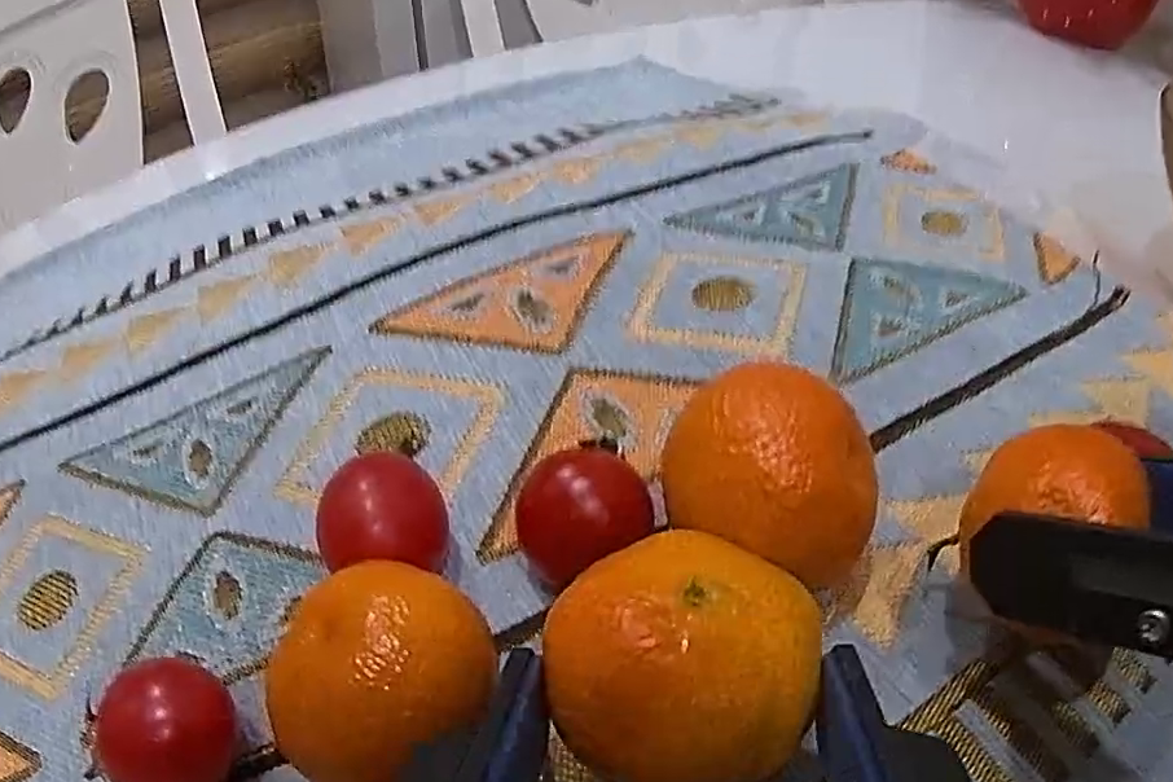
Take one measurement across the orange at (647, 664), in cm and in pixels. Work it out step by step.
Real span ≈ 4.0 cm
Edges: (544, 664), (818, 664)
Apparent span = 818 - 544 = 274 px
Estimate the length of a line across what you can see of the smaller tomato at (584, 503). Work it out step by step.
Real span ≈ 2.6 cm
Edges: (520, 543), (636, 472)
Apparent span = √((636 - 520)² + (543 - 472)²) = 136 px
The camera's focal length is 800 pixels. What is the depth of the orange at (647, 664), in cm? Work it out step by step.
Depth = focal length × real span / apparent span = 800 × 4.0 / 274 = 11.7 cm
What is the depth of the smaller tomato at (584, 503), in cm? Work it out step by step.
Depth = focal length × real span / apparent span = 800 × 2.6 / 136 = 15.3 cm
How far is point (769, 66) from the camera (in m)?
0.43
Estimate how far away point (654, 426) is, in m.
0.19
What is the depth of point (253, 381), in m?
0.20
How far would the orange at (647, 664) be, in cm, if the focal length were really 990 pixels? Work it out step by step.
Depth = focal length × real span / apparent span = 990 × 4.0 / 274 = 14.5 cm
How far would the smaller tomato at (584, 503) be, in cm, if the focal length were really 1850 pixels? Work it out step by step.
Depth = focal length × real span / apparent span = 1850 × 2.6 / 136 = 35.4 cm
